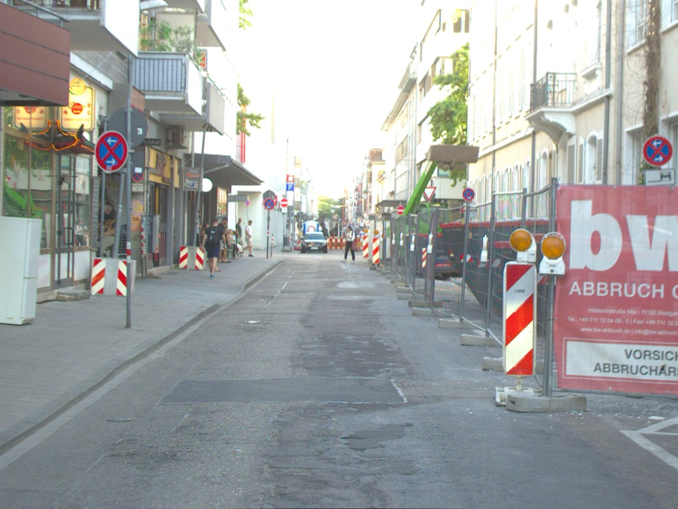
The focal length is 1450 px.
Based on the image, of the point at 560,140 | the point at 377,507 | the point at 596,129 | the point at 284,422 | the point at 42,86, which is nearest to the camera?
the point at 377,507

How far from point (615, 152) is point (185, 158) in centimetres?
1523

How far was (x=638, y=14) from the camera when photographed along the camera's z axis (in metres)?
34.2

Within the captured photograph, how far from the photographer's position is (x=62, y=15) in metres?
19.5

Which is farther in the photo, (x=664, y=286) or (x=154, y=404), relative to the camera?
(x=154, y=404)

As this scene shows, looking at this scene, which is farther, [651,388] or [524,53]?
[524,53]

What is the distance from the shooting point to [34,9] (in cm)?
2192

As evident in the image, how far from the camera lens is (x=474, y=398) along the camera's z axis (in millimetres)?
13917

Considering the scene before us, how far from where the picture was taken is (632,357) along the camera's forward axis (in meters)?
12.4

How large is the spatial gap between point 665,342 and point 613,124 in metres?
24.6

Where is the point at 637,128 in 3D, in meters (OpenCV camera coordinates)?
(7.00, -2.94, 34.08)

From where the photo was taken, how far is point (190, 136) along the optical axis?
43678 mm

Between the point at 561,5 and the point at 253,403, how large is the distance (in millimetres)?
34564

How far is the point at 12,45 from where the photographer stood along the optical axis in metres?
17.9

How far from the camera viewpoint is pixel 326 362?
17457mm

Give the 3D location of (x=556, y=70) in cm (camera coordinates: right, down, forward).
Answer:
(699, -587, 4670)

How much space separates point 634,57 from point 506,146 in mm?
25303

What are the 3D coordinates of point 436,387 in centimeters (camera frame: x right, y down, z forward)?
(99, 135, 1481)

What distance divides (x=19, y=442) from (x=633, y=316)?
5.21 meters

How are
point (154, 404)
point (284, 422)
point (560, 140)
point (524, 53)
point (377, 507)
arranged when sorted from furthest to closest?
1. point (524, 53)
2. point (560, 140)
3. point (154, 404)
4. point (284, 422)
5. point (377, 507)

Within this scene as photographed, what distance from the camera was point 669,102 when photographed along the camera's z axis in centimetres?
3033

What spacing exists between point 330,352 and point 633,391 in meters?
6.88
